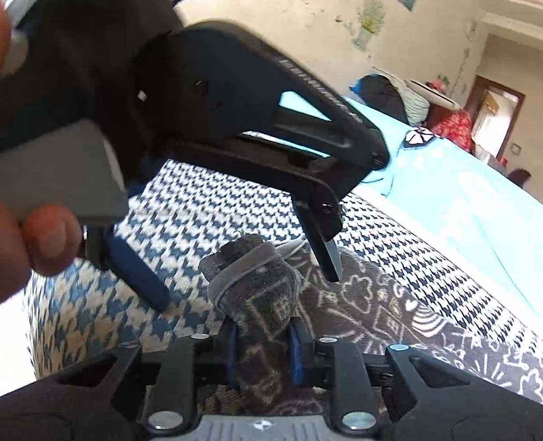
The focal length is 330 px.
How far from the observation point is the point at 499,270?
419 mm

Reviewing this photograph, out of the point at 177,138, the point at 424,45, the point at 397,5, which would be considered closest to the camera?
the point at 177,138

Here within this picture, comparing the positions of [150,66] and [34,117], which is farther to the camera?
[150,66]

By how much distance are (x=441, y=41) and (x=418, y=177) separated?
2.945 metres

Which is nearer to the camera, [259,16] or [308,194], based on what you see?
[308,194]

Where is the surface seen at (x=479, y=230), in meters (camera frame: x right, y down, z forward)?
(0.335, 0.010, 0.454)

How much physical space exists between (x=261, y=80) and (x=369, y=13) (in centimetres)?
258.6

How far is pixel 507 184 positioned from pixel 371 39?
2228 mm

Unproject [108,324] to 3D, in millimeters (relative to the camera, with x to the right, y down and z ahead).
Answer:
(-81, 51, 144)

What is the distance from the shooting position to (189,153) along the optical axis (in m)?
0.120

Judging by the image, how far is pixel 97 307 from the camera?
151 millimetres

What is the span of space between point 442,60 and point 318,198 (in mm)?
3436

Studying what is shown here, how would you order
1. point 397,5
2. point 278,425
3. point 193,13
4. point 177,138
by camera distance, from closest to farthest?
point 278,425, point 177,138, point 193,13, point 397,5

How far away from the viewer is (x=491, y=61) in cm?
345.9

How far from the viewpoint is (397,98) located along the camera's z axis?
6.455 feet

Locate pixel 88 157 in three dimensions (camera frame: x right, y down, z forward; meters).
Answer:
(-0.052, -0.019, 0.082)

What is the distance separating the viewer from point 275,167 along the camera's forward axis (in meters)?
0.119

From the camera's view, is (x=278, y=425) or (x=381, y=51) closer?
(x=278, y=425)

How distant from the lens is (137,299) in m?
0.167

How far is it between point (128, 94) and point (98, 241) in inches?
3.33

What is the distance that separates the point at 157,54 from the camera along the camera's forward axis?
9.0 centimetres

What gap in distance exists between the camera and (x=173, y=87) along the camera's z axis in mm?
100

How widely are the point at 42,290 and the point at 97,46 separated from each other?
0.147 m
